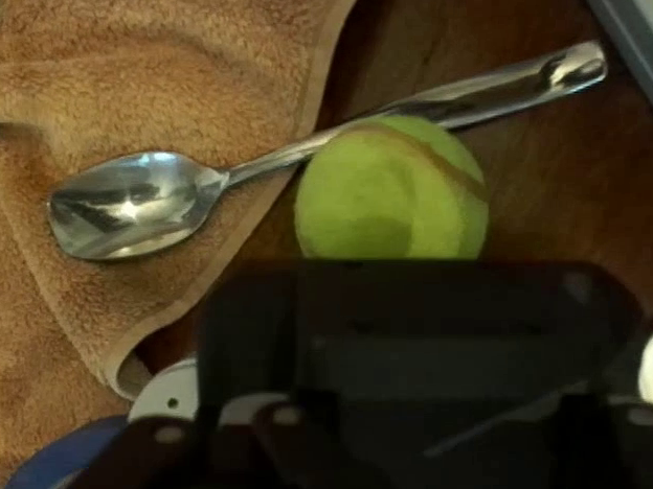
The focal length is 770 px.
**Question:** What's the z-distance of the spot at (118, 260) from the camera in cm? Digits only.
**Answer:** 28.9

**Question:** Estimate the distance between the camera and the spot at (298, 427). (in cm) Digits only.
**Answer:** 11.8

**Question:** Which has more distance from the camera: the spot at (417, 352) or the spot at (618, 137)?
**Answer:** spot at (618, 137)

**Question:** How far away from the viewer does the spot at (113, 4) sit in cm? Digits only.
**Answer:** 30.0

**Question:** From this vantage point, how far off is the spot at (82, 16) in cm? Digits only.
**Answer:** 30.1

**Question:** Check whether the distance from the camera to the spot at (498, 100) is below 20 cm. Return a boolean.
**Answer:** false

